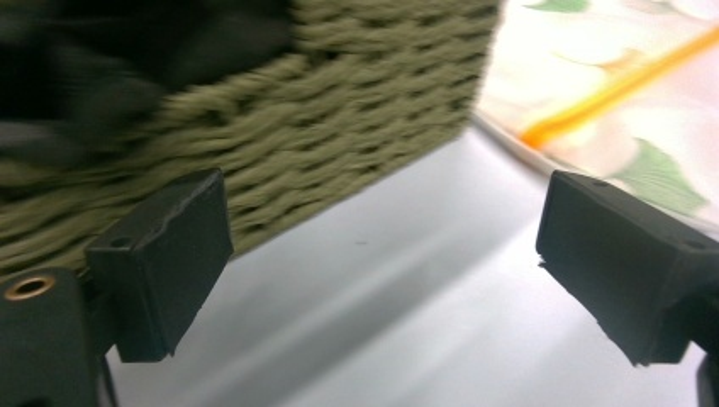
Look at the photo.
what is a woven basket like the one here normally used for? it's used for holding and storing things.
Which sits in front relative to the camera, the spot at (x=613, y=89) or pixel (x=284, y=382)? Pixel (x=284, y=382).
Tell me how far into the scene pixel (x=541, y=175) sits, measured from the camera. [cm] 18.6 cm.
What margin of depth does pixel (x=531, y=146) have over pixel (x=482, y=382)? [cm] 7.3 cm.
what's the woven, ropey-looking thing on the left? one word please basket
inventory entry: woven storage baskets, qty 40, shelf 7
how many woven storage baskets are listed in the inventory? 40 baskets
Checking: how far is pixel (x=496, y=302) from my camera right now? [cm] 14.1 cm.
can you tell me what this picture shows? a gripper's two dark jaws are open over a pale, shiny surface, with a woven basket on one side and a leaf-patterned item with an orange strip on the other.
